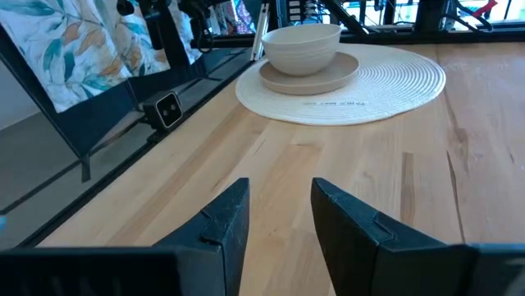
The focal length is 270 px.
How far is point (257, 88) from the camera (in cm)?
50.6
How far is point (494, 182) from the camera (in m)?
0.244
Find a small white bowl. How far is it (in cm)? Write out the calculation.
Location: (299, 45)
Edge pixels: (266, 56), (336, 45)
Span in pixels = √((336 − 266)² + (56 − 45)²) = 71 px
Actual span ≈ 12.0 cm
Depth = focal length × actual span / span in pixels = 270 × 12.0 / 71 = 45.6 cm
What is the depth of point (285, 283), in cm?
19.6
